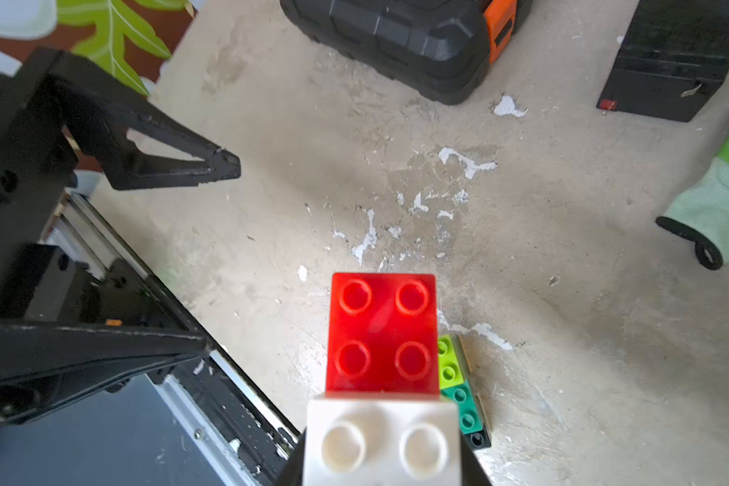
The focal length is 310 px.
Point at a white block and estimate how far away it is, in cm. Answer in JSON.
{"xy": [383, 457], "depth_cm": 6.4}
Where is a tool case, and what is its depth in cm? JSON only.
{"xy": [429, 33], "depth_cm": 27.4}
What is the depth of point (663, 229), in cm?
25.2
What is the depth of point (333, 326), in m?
0.09
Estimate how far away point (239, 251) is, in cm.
40.2
